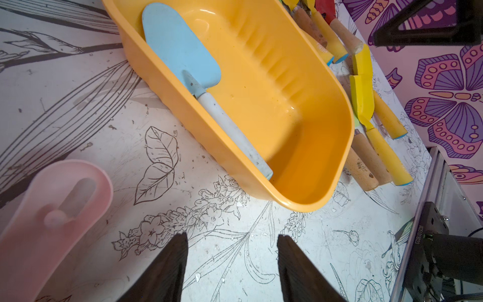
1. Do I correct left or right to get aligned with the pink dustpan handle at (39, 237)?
left
